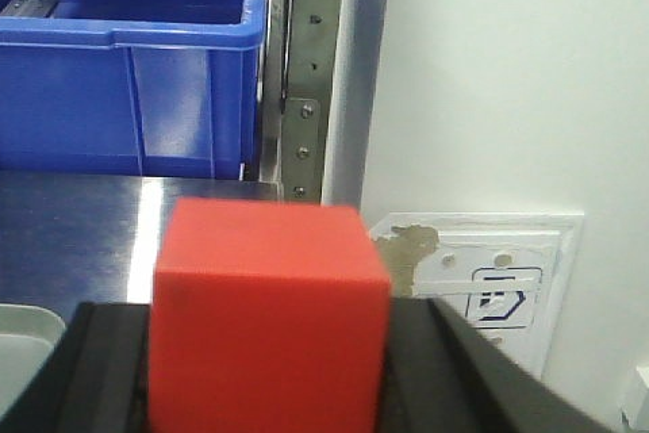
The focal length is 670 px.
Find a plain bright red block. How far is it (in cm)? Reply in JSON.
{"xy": [269, 307], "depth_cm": 8.9}
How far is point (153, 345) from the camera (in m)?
0.091
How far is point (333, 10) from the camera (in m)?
0.630
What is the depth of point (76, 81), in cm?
54.0
